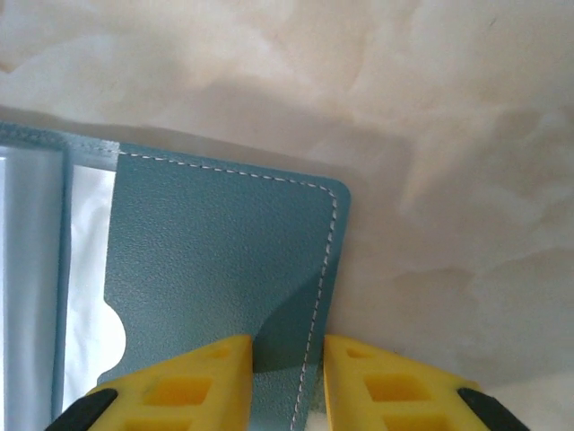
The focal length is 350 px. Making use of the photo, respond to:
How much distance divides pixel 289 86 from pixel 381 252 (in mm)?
48

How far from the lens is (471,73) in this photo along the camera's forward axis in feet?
0.267

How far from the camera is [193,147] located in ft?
0.304

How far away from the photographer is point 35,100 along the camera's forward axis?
97 millimetres

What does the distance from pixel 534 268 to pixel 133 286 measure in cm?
10.4

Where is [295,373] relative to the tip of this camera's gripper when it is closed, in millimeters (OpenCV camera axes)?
(2, 7, 2)

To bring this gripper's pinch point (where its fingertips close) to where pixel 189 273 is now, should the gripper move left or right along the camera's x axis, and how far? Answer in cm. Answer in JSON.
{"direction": "left", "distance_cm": 2.7}

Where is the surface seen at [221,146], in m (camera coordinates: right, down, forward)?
(-0.017, -0.019, 0.092)

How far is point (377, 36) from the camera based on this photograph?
0.083 metres

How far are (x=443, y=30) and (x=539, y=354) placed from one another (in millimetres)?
83

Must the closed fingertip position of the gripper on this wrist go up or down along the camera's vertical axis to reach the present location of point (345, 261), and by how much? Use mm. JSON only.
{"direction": "up", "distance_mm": 24}

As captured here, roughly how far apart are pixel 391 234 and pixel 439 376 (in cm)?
3.4

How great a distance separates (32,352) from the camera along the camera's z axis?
0.098 meters

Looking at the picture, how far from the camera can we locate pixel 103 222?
0.311 ft

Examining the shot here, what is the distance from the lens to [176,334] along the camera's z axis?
97 millimetres

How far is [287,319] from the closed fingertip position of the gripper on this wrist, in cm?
0.9

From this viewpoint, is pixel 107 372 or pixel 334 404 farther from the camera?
pixel 107 372

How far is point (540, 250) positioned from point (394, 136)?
0.045m

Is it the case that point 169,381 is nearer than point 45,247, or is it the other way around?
point 169,381

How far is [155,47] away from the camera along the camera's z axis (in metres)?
0.090

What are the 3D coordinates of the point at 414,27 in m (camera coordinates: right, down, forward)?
(0.030, -0.045, 0.082)

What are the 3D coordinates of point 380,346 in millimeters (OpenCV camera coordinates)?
(25, 34, 93)

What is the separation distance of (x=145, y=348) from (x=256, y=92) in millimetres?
76

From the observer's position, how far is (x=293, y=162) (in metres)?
0.090
